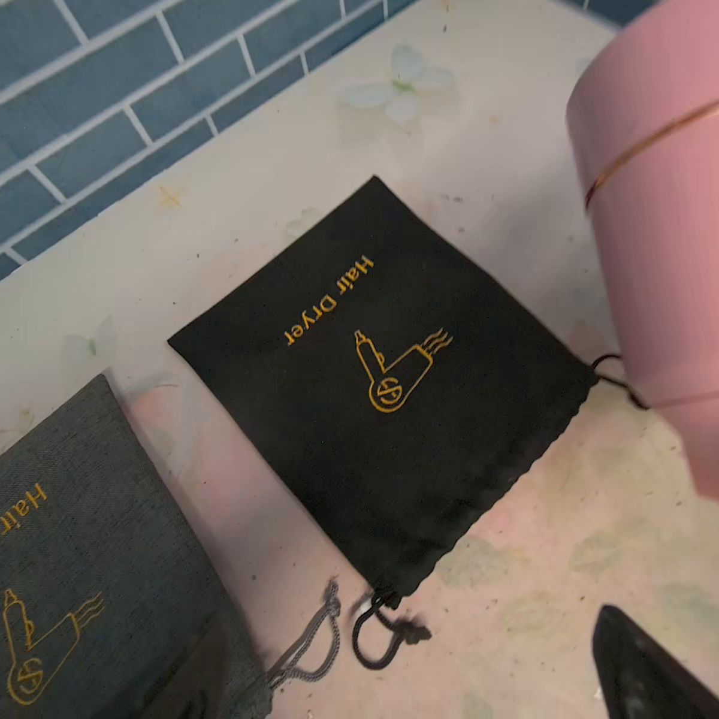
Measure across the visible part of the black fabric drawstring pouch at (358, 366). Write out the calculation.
True size ≈ 24.9 cm
Edges: (273, 259), (478, 517)
Size in the image = √((478 - 273)² + (517 - 259)²) = 330 px
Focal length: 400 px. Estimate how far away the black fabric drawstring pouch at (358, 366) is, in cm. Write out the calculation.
Distance = focal length × true size / size in the image = 400 × 24.9 / 330 = 30.2 cm
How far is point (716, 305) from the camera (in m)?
0.123
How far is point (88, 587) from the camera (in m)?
0.247
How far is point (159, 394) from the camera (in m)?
0.304
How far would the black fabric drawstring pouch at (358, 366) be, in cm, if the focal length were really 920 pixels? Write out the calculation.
Distance = focal length × true size / size in the image = 920 × 24.9 / 330 = 69.4 cm
